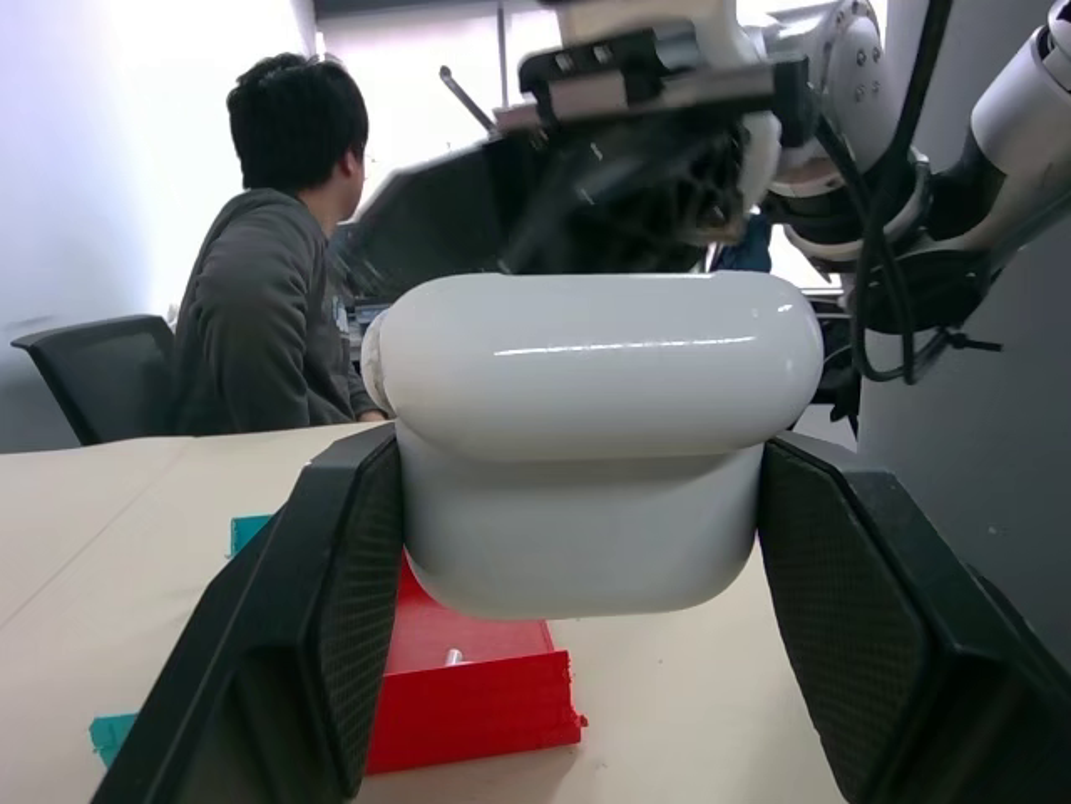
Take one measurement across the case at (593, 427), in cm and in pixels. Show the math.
True size ≈ 4.8 cm
Edges: (593, 274), (595, 614)
Size in the image = √((595 − 593)² + (614 − 274)²) = 340 px
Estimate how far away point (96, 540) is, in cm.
48.4
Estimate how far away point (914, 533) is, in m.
0.07
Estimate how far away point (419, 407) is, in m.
0.08
